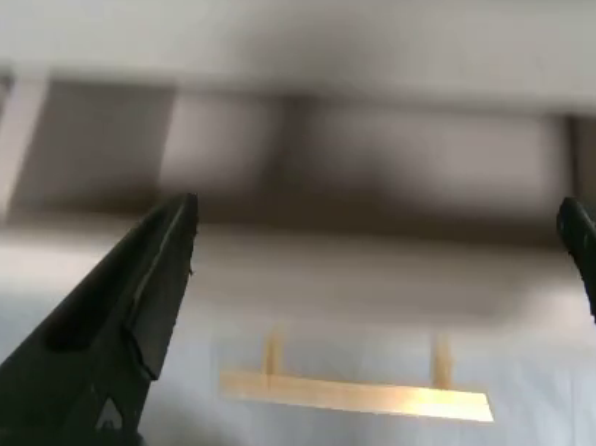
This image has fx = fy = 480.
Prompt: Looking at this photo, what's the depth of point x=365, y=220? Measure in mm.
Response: About 374 mm from the camera.

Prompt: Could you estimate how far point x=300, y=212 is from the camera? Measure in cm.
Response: 38.3 cm or so.

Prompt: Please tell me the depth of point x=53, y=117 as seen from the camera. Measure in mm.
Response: Its depth is about 266 mm.

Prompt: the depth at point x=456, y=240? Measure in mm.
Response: Roughly 361 mm.

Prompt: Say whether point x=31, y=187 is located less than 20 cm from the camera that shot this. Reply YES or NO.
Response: NO.

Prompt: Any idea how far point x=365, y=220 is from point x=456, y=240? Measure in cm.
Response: My estimate is 7.2 cm.

